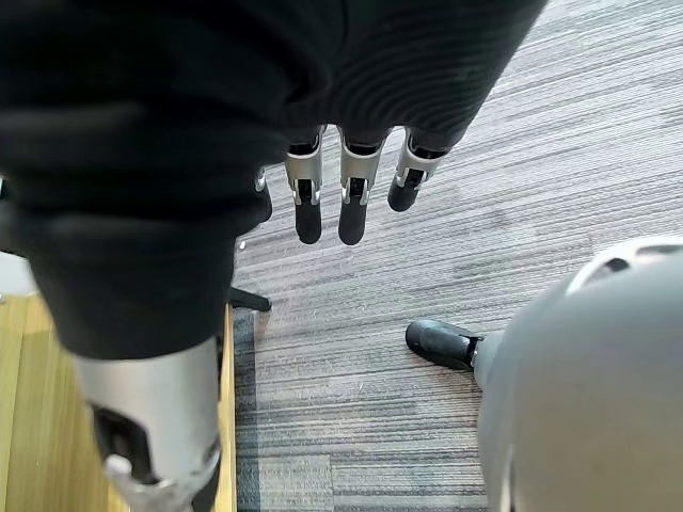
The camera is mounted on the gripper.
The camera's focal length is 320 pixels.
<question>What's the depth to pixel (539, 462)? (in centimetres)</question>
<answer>From the lens, pixel (539, 462) is about 13.0 cm away.</answer>
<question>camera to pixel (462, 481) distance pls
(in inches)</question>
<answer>Pixel (462, 481) appears at a camera distance of 18.7 in.</answer>
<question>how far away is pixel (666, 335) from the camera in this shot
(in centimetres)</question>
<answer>The camera sees pixel (666, 335) at a depth of 10.0 cm.</answer>
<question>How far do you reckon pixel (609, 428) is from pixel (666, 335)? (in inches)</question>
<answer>The straight-line distance between pixel (609, 428) and pixel (666, 335) is 1.4 in.</answer>
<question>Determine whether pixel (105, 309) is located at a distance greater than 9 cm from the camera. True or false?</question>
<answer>false</answer>
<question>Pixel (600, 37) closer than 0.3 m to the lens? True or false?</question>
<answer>false</answer>
